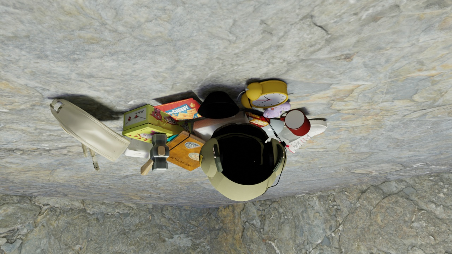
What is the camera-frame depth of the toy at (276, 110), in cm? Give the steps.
Edge pixels: (263, 115), (290, 106)
True size across the line of sight ≈ 9.4 cm
Apparent size = √((290 - 263)² + (115 - 106)²) = 28 px
Focal length ≈ 320 px
Distance = focal length × true size / apparent size = 320 × 9.4 / 28 = 107.4 cm
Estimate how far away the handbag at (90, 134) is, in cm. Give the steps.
Edge pixels: (54, 99), (115, 160)
True size across the line of sight ≈ 26.6 cm
Apparent size = √((115 - 54)² + (160 - 99)²) = 86 px
Distance = focal length × true size / apparent size = 320 × 26.6 / 86 = 99.0 cm
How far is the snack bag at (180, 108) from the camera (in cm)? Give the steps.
Edge pixels: (154, 106), (201, 116)
True size across the line of sight ≈ 15.1 cm
Apparent size = √((201 - 154)² + (116 - 106)²) = 48 px
Distance = focal length × true size / apparent size = 320 × 15.1 / 48 = 100.7 cm
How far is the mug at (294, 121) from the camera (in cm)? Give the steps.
Edge pixels: (287, 112), (307, 133)
True size across the line of sight ≈ 10.2 cm
Apparent size = √((307 - 287)² + (133 - 112)²) = 29 px
Distance = focal length × true size / apparent size = 320 × 10.2 / 29 = 112.6 cm
